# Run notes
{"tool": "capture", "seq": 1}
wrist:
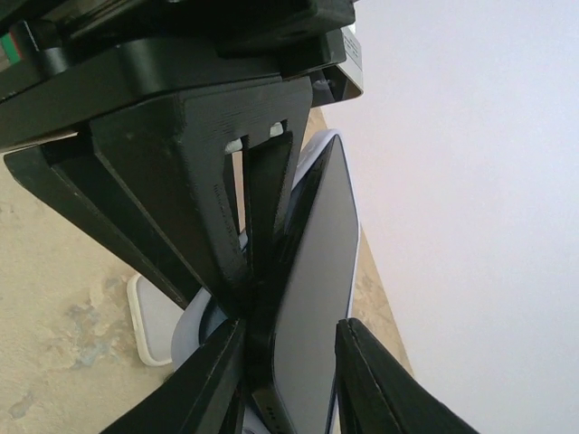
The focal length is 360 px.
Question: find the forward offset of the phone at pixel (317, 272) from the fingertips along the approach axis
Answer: around 3.6 centimeters

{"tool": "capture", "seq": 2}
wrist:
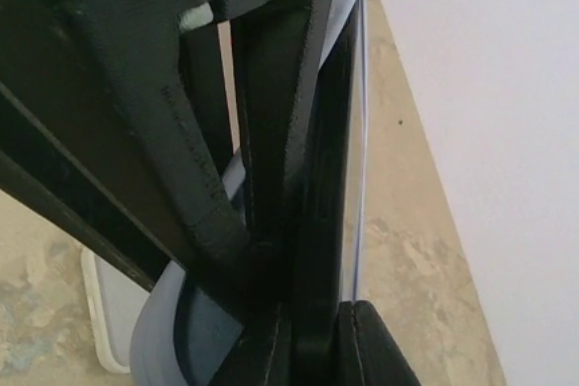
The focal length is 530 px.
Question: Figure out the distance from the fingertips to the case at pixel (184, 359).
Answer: around 2.3 centimeters

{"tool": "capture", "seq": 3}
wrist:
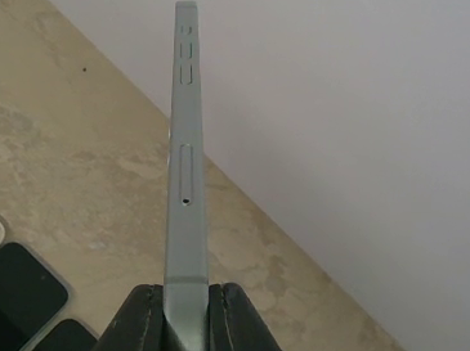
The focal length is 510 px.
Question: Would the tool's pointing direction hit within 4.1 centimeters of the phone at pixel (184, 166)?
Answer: yes

